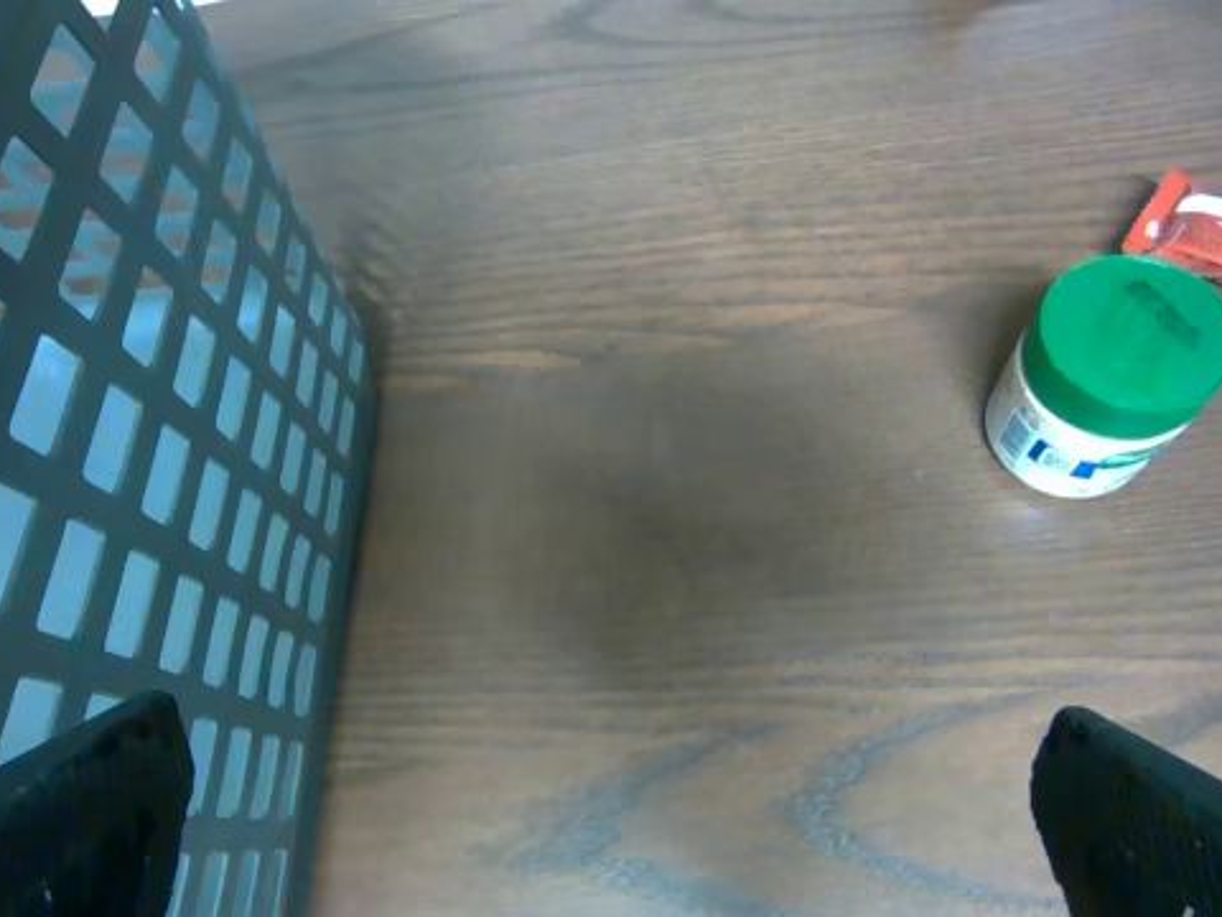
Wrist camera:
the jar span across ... 0.062 m
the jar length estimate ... 0.099 m
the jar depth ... 0.287 m
